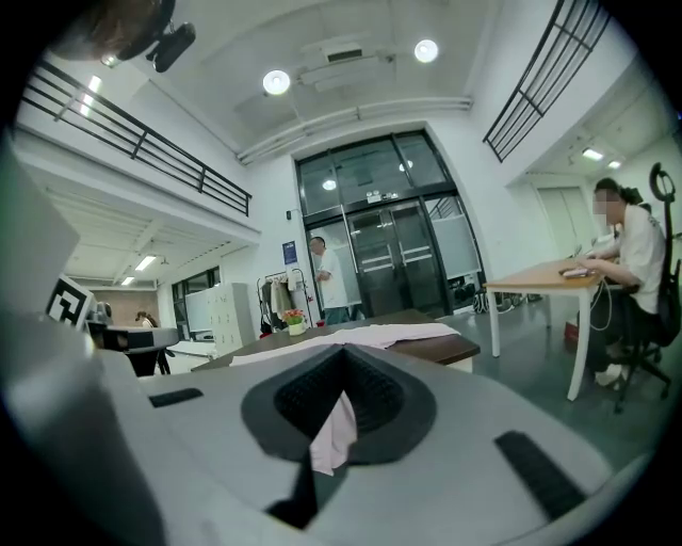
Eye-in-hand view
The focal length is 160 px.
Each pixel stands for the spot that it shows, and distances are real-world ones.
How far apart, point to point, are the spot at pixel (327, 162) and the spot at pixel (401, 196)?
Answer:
2.05 meters
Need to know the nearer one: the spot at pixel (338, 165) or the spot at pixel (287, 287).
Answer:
the spot at pixel (287, 287)
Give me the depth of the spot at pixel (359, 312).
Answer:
3.12 meters
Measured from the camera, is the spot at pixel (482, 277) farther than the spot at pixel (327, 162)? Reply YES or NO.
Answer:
NO
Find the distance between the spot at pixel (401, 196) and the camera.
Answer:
3.05 meters
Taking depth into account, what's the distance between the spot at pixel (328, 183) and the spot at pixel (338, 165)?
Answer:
0.55 meters
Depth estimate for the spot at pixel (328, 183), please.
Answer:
3.56 meters
